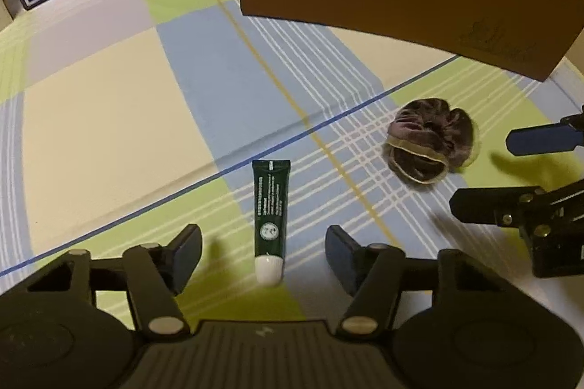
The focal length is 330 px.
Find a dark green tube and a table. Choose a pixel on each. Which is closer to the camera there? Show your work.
Dark green tube: pixel (268, 215), depth ≈ 19.3 cm
Table: pixel (102, 118), depth ≈ 24.2 cm
Depths: 19.3 < 24.2
Closer to the camera: dark green tube
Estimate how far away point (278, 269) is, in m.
0.175
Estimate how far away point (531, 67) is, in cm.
25.9
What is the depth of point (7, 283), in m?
0.170
